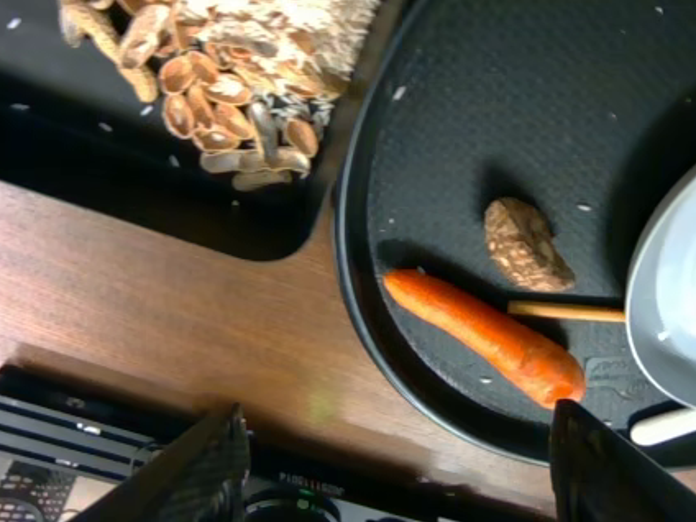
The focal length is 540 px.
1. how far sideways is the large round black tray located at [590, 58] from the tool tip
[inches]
3.1 inches right
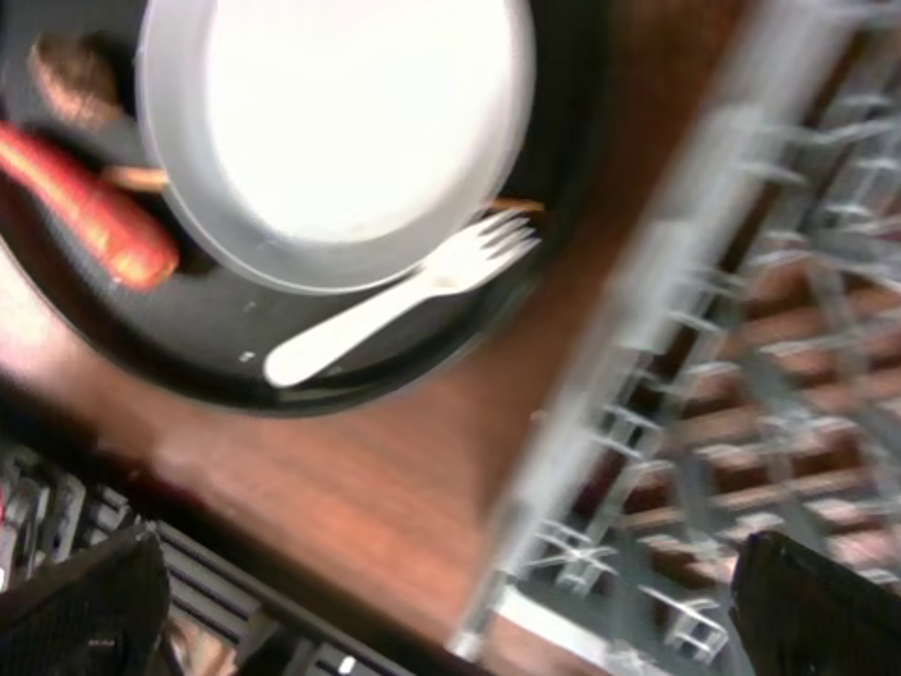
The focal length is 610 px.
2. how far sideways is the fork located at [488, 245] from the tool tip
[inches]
0.6 inches right
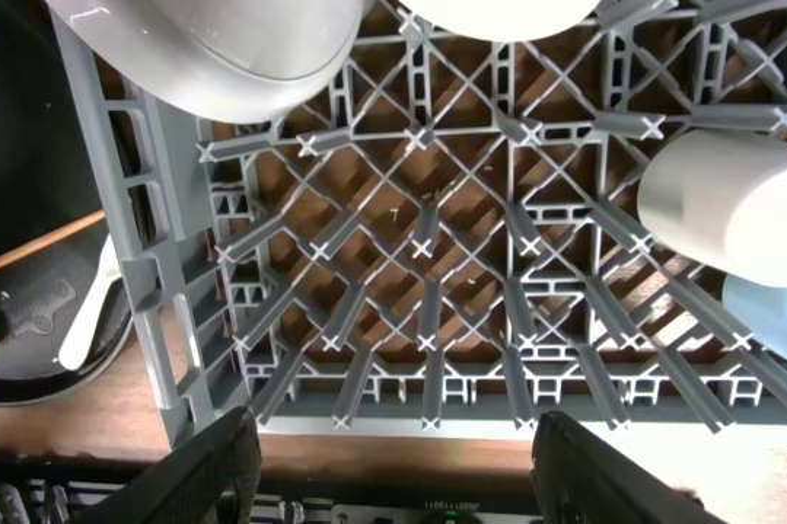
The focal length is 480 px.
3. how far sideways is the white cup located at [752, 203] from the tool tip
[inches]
5.6 inches right
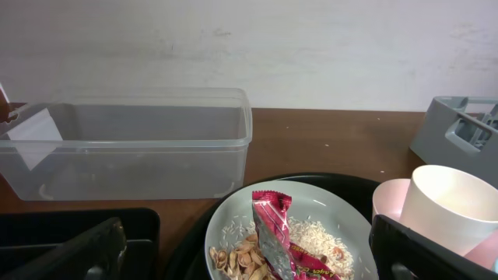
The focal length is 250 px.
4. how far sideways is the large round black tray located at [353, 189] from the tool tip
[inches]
5.8 inches right
